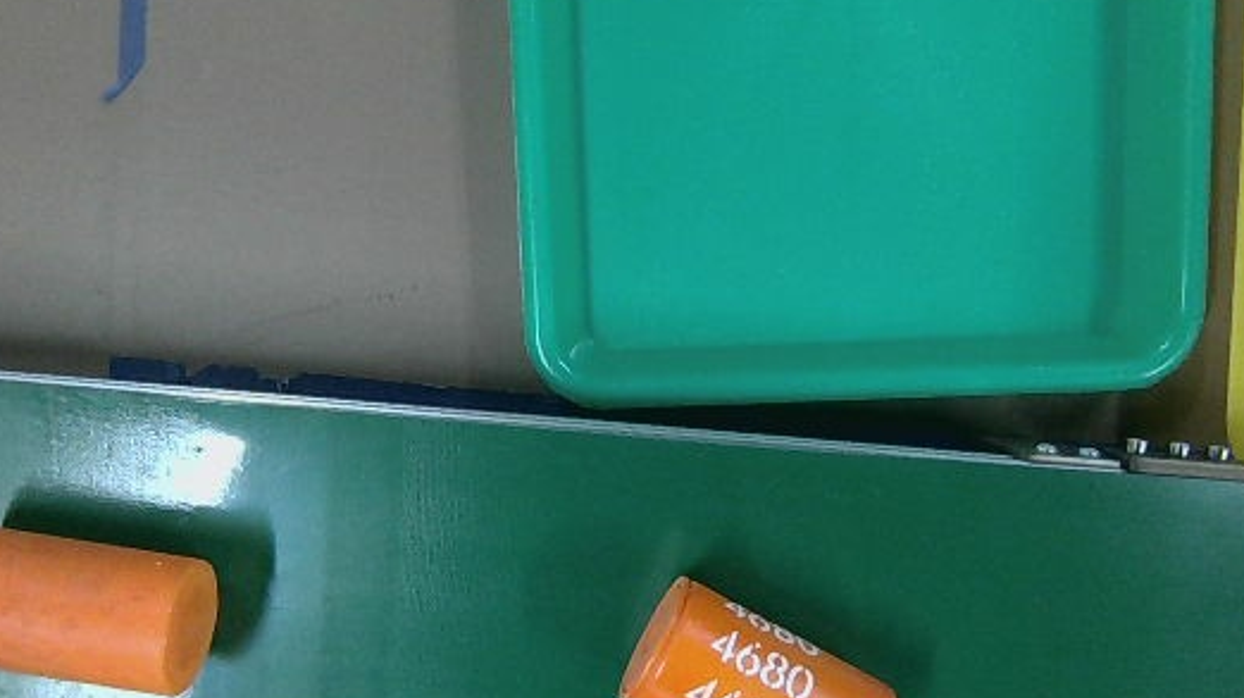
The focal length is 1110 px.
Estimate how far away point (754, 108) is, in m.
0.421
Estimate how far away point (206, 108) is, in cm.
42.7
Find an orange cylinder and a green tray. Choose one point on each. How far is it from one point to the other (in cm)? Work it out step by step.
Orange cylinder: at (8, 601), depth ≈ 35.6 cm
Green tray: at (861, 139), depth ≈ 42.2 cm
Offset across the image ≈ 33.3 cm
Depth offset = 42.2 − 35.6 = 6.6 cm
Straight-line distance = √(offset across the image² + depth offset²) = √(33.3² + 6.6²) = 33.9 cm
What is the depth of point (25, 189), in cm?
43.2
